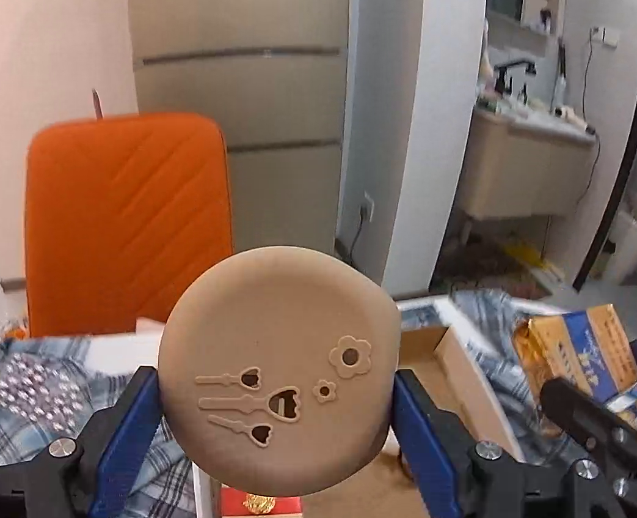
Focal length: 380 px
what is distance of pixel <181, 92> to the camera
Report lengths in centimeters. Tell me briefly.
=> Looking through the camera, pixel <181, 92> is about 76.6 centimeters away.
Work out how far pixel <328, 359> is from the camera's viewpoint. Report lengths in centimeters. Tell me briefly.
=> From the viewpoint of this photo, pixel <328, 359> is 11.0 centimeters away.
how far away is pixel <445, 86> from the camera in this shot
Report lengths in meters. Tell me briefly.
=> From the lens, pixel <445, 86> is about 1.029 meters away.
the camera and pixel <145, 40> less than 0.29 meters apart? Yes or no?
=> No
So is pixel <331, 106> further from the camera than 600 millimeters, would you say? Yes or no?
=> Yes
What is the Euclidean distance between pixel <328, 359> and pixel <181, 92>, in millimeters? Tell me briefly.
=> The segment joining pixel <328, 359> and pixel <181, 92> has a length of 839 millimeters.
